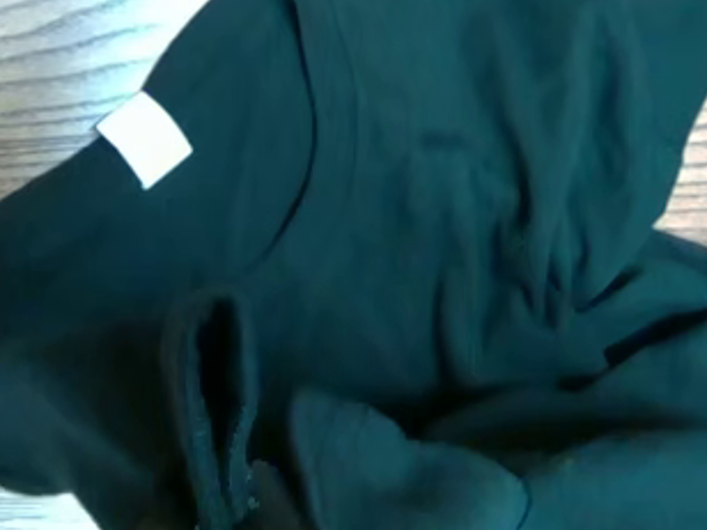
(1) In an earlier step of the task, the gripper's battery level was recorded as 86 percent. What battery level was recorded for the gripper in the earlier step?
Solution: The recorded battery level was 86 percent.
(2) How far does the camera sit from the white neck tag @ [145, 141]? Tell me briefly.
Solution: 0.304 m, roughly.
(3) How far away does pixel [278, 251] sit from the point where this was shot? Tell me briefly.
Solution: Approximately 0.328 m.
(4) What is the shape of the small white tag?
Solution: Roughly square
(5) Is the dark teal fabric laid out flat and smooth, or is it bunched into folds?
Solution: The dark teal fabric is bunched into folds.
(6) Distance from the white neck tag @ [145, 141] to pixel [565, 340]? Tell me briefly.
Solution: Just about 0.216 m.
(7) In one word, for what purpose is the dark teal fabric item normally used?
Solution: Wearing
